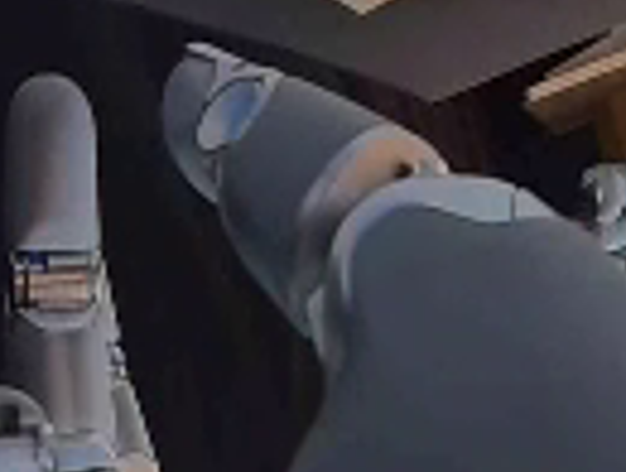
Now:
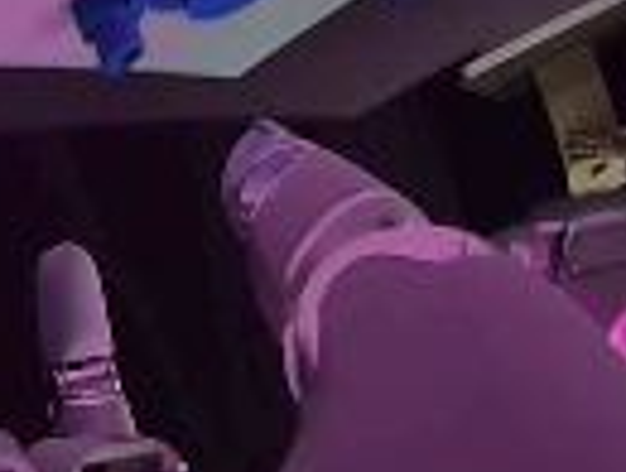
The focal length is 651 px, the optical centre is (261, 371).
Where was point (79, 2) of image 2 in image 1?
out of view
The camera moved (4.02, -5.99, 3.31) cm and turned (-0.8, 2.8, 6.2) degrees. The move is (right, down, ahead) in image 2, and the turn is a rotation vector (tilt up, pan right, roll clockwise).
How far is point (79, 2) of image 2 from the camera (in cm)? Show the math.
Same point in image 1: out of view, so can't triangulate
Depth ≈ 18.7 cm
